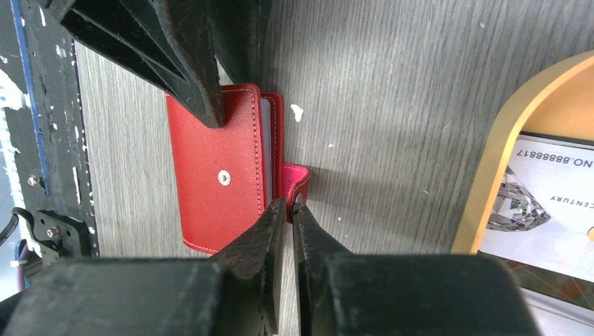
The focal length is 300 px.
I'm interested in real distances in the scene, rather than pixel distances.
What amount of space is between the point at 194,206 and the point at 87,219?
0.17 metres

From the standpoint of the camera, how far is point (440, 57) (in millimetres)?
139

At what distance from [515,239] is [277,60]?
0.482 feet

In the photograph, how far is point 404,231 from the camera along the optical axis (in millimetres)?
168

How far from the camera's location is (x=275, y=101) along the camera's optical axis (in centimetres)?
17.4

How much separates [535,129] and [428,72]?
5.1 cm

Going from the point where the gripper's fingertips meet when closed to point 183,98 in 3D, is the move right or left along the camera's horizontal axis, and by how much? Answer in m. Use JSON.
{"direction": "left", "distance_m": 0.052}

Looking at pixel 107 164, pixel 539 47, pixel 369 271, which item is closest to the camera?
pixel 369 271

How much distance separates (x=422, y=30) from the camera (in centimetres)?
13.9

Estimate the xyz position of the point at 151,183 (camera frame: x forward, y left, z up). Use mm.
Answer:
(240, 113, -10)

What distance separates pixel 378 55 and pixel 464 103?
4.7 cm

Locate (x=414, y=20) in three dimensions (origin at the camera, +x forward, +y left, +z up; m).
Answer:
(0.139, -0.056, 0.070)

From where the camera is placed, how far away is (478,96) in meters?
0.14

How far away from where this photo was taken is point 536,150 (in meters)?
0.12

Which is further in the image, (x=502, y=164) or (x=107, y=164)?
(x=107, y=164)

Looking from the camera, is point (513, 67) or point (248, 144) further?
point (248, 144)

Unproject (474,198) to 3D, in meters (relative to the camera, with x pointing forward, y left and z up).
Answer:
(0.128, -0.077, -0.011)

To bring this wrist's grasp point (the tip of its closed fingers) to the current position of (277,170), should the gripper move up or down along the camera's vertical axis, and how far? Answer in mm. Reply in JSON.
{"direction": "up", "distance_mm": 19}

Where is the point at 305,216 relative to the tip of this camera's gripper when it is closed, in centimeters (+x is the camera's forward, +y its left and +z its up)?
(-2.9, -0.8, 0.0)

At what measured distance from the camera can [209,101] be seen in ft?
0.46

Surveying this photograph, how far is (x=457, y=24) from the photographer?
0.436 ft

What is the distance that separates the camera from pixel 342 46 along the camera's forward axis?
0.15m

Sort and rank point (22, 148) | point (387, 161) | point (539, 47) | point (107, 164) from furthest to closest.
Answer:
point (22, 148) > point (107, 164) > point (387, 161) > point (539, 47)

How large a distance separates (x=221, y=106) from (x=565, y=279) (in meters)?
0.17

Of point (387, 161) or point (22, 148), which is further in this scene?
point (22, 148)

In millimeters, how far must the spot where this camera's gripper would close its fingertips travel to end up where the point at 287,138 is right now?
49

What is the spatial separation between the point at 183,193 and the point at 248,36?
0.11m
